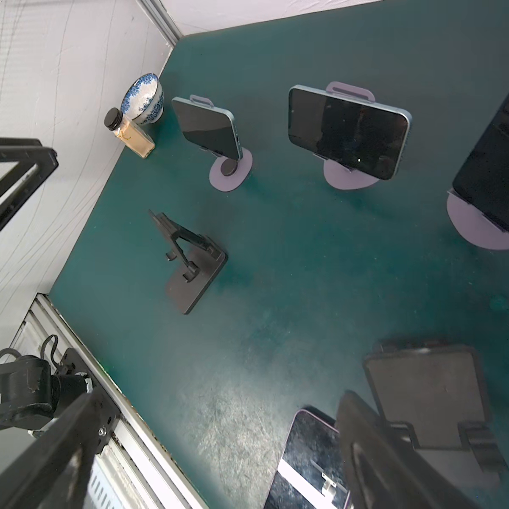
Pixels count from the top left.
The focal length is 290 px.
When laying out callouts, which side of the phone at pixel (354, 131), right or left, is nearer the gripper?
Left
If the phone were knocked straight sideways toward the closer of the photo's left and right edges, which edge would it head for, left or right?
Right
